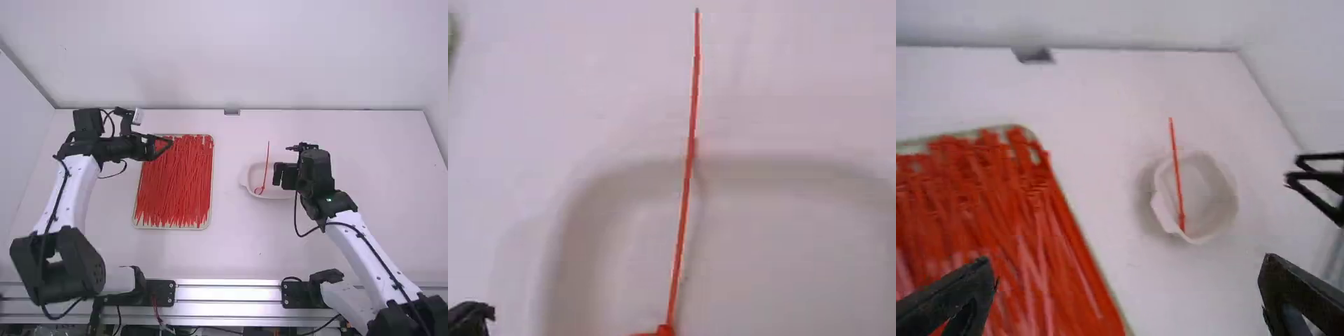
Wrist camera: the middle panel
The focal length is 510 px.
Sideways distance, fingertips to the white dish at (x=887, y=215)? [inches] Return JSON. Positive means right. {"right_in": 3.1}
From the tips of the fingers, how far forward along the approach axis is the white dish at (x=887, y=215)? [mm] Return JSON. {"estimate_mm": 149}
